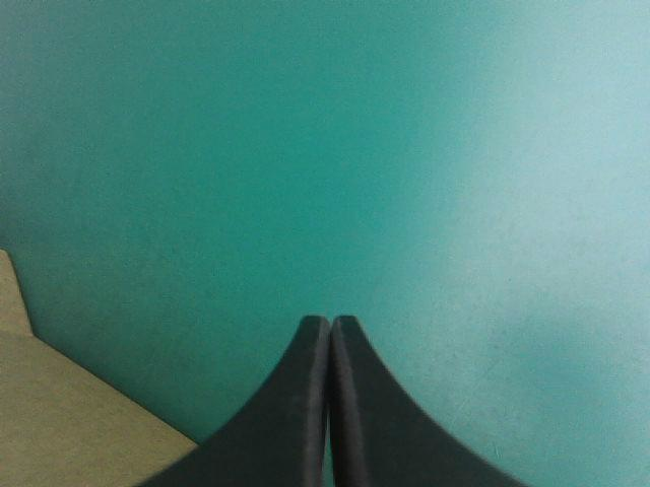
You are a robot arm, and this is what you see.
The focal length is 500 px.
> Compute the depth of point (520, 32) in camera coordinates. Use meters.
0.33
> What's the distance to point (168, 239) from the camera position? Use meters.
0.41
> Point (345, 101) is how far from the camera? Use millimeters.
369
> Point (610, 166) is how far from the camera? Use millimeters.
286
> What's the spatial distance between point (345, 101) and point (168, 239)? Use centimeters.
18
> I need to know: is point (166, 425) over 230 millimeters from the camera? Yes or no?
Yes
